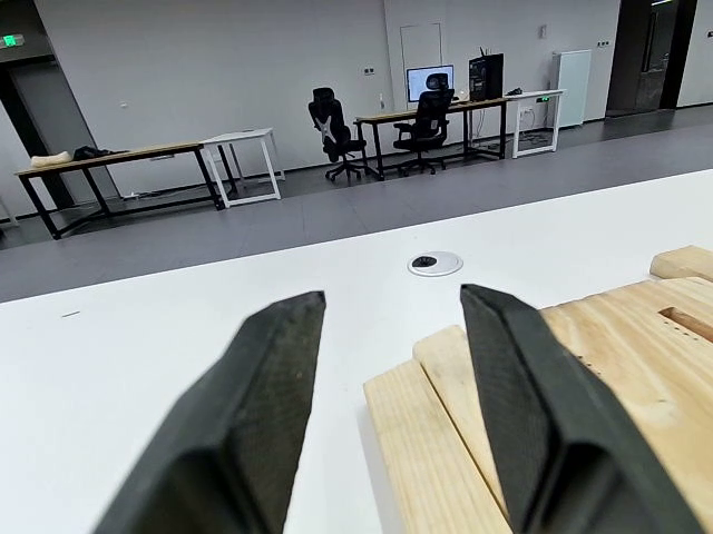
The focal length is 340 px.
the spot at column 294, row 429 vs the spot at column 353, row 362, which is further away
the spot at column 353, row 362

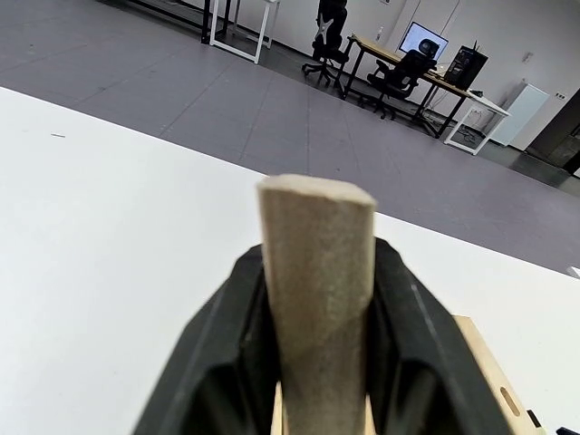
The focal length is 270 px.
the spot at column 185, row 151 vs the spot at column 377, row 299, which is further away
the spot at column 185, row 151

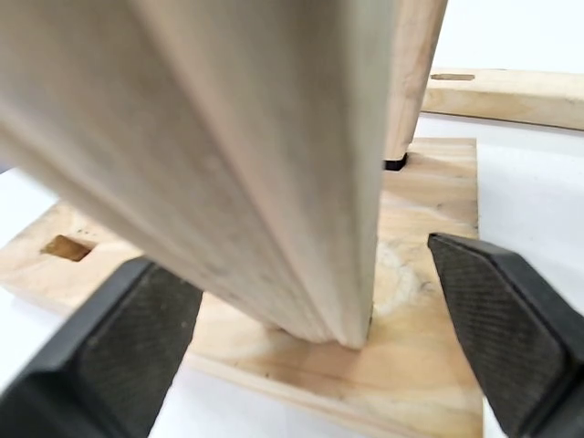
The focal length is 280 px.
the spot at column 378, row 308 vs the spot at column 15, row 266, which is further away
the spot at column 15, row 266

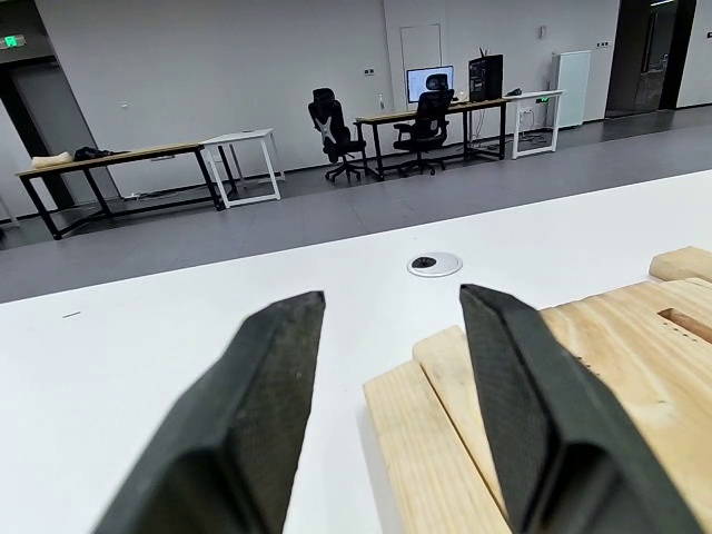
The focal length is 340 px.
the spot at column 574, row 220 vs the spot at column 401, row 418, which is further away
the spot at column 574, row 220

